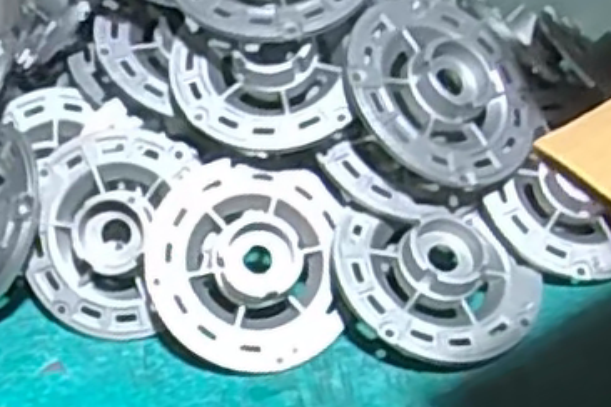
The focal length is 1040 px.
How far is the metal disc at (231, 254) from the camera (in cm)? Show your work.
Edge pixels: (243, 163), (243, 374)
Real size ≈ 10.7 cm
Apparent size = 374 - 163 = 211 px
Depth = focal length * real size / apparent size = 1040 * 10.7 / 211 = 52.7 cm
